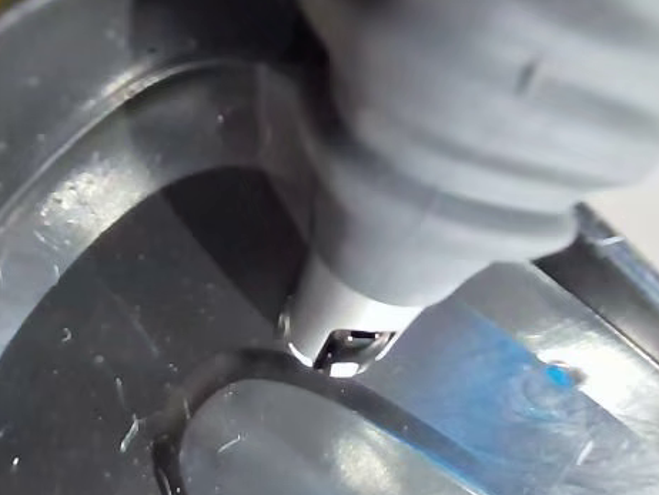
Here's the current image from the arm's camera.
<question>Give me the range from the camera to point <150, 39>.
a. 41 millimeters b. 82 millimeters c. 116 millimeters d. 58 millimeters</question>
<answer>b</answer>
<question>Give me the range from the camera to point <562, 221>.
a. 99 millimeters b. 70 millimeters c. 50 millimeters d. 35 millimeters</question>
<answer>b</answer>
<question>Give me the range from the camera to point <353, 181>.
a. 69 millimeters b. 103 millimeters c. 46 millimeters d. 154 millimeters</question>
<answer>a</answer>
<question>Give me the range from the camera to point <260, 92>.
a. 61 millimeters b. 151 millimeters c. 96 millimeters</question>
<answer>c</answer>
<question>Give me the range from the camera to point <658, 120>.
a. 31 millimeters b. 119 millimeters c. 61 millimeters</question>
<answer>c</answer>
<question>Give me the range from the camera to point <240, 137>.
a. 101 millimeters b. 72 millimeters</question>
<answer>a</answer>
